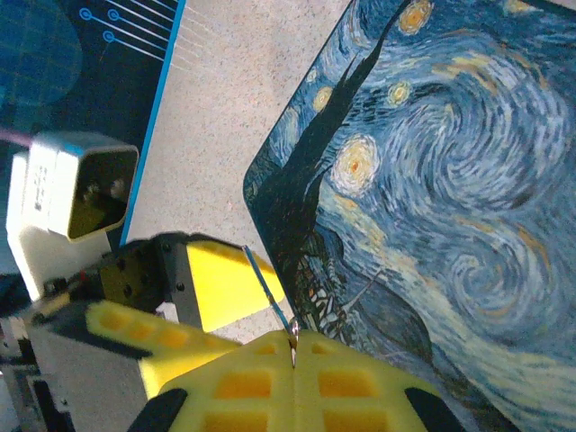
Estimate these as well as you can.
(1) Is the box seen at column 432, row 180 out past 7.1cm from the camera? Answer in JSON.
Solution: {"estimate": true}
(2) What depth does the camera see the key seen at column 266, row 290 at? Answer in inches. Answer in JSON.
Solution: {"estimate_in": 8}
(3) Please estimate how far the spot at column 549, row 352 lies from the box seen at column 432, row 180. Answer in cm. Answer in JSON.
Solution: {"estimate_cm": 5}
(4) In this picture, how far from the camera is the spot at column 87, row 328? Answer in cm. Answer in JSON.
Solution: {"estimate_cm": 12}
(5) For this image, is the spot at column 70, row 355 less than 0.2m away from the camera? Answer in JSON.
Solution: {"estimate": true}
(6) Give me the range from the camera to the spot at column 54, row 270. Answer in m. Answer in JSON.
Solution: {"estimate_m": 0.16}
